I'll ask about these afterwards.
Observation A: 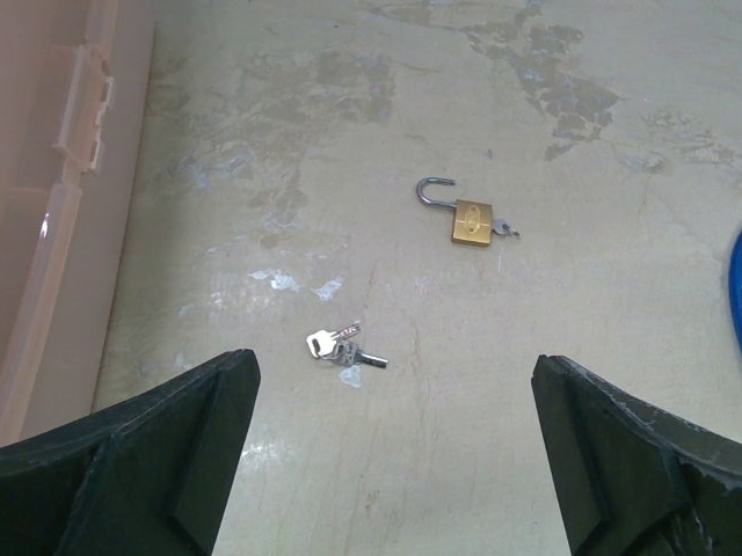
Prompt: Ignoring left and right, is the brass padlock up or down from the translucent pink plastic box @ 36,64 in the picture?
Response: down

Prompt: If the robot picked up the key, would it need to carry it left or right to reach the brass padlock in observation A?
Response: right

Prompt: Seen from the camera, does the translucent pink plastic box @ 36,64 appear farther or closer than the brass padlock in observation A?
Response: closer

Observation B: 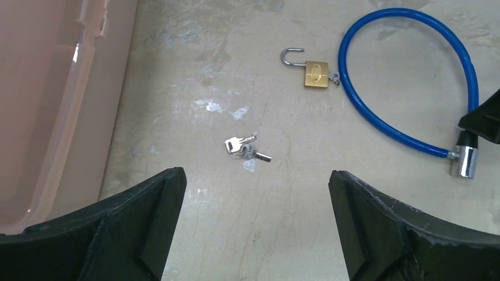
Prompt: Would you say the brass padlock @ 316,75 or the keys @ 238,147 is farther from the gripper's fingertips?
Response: the brass padlock

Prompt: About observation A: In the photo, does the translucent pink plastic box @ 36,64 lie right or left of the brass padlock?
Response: left

